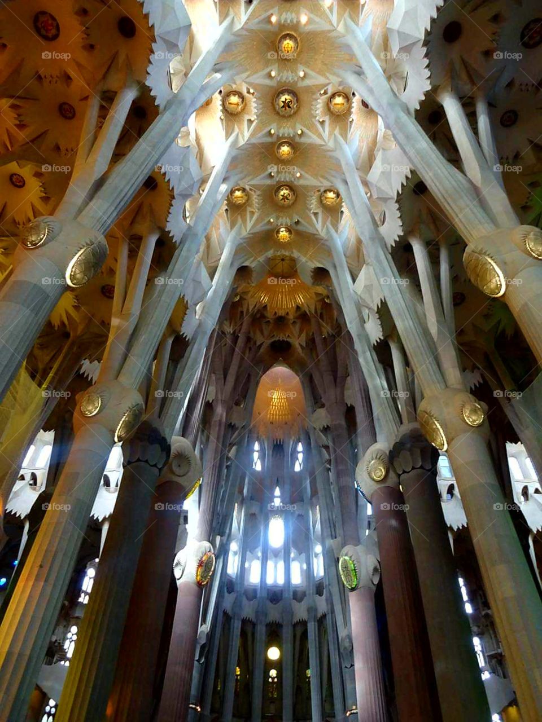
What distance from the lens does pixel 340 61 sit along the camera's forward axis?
1538 cm

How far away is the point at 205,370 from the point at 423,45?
1217 cm

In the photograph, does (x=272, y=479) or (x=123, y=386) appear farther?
(x=272, y=479)

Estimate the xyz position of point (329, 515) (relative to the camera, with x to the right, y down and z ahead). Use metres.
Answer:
(2.49, 6.55, 22.42)

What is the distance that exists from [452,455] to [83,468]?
5.81 metres

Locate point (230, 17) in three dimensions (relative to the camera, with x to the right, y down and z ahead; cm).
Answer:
(-114, -955, 1473)

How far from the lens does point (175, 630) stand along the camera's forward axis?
1519cm

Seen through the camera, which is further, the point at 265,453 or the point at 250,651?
the point at 265,453

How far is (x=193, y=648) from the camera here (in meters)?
15.1

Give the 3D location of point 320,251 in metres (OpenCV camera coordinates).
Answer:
(1.92, -4.19, 20.34)

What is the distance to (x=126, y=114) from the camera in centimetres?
938

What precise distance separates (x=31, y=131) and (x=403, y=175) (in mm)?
8069

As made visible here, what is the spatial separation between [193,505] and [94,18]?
586 inches

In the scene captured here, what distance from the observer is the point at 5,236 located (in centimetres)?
1369

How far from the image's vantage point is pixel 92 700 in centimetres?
776

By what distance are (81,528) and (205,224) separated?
29.7 ft

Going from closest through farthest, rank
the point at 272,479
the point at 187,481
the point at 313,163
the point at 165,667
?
the point at 187,481
the point at 165,667
the point at 313,163
the point at 272,479

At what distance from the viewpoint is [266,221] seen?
65.9ft

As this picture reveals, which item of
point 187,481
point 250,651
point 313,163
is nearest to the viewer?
point 187,481

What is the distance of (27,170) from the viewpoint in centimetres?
1281

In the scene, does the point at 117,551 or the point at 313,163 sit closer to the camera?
the point at 117,551

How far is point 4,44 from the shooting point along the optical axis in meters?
10.0

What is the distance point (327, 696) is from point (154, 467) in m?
16.4
